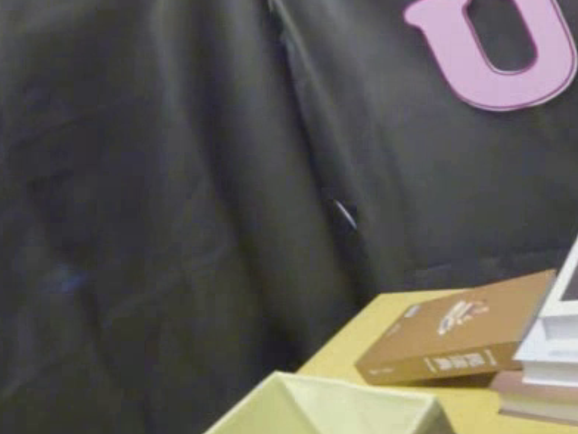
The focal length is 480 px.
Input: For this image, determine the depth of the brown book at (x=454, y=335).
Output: approximately 55.6 centimeters
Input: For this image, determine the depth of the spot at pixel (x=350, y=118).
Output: approximately 109.0 centimeters
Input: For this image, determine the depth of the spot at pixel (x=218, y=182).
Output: approximately 103.7 centimeters
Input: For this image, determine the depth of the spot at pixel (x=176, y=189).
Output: approximately 97.6 centimeters
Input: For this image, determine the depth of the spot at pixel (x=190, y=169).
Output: approximately 100.1 centimeters
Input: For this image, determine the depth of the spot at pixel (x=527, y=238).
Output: approximately 88.2 centimeters
